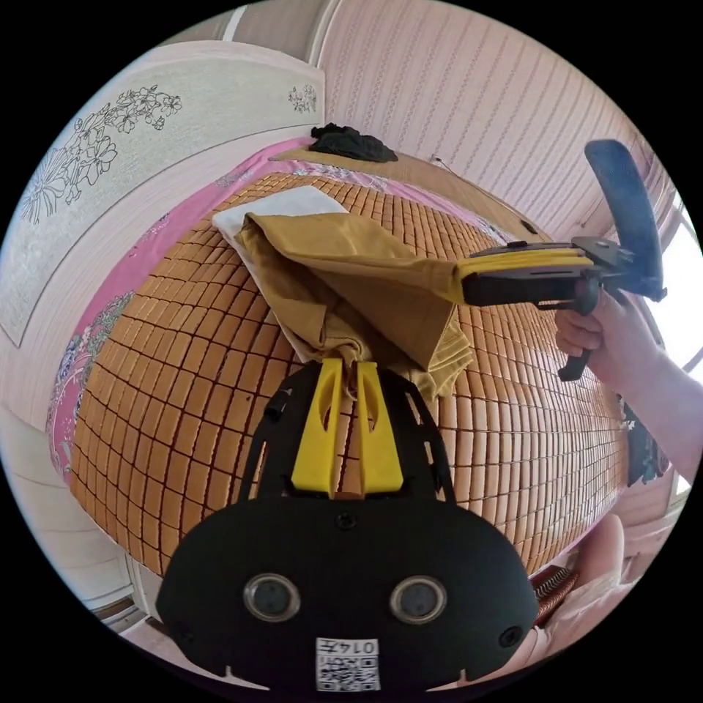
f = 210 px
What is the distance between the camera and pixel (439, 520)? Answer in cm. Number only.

4.4

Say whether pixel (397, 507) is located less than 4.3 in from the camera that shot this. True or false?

True

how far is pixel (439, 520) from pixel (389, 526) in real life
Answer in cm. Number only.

1.4

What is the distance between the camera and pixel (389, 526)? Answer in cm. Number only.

4.4

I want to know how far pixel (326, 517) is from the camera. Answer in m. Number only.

0.046

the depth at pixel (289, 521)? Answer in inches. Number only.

1.7

